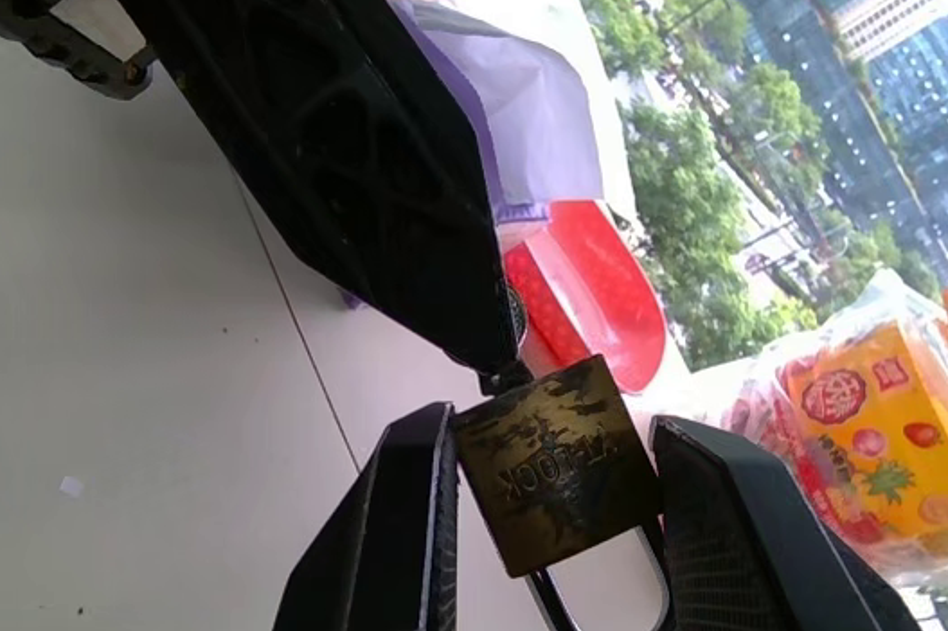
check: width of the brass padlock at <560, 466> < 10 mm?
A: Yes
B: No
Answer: B: No
